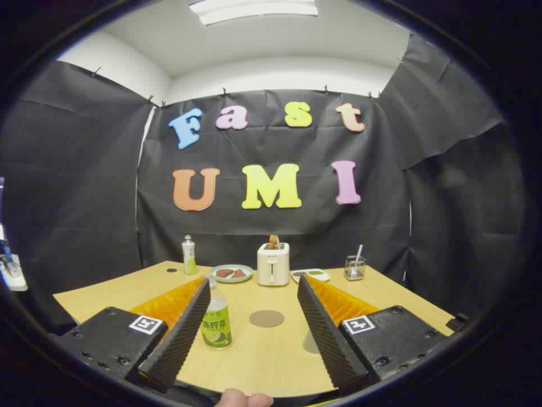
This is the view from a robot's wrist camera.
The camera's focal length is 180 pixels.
[request] is the spot at pixel (210, 265) further away than 2 meters from cam
Return a boolean.
[reply] false
[request] If you stretched a string from the spot at pixel (148, 116) straight to the spot at pixel (375, 95), how long would it be, in m? Use a full sentence.
[reply] The estimated distance from the spot at pixel (375, 95) to the spot at pixel (148, 116) is 1.777 meters.
[request] Depth estimate for the spot at pixel (210, 159), please. Answer in m. Use a full sentence.
[reply] Measured from the camera, the spot at pixel (210, 159) is 1.030 meters away.
[request] Along the viewing direction, how far away is the spot at pixel (375, 95), in m? Use a full sentence.
[reply] The picture puts the spot at pixel (375, 95) at a depth of 1.035 meters.
[request] Kindly provide the distance between the spot at pixel (210, 265) and the spot at pixel (210, 159). Answer in m. Use a full sentence.
[reply] Going straight from the spot at pixel (210, 265) to the spot at pixel (210, 159) covers 0.718 meters.
[request] The spot at pixel (321, 184) — depth, in m? Use a full sentence.
[reply] In camera coordinates, the spot at pixel (321, 184) has a depth of 1.003 meters.
[request] Tell me how far into the scene the spot at pixel (148, 116) sits, measured from the camera. Answer in m. Use a full sentence.
[reply] From the lens, the spot at pixel (148, 116) is about 0.941 meters away.
[request] What's the depth of the spot at pixel (383, 303) in this frame, in m? Use a full sentence.
[reply] The spot at pixel (383, 303) sits 0.389 meters from the camera.
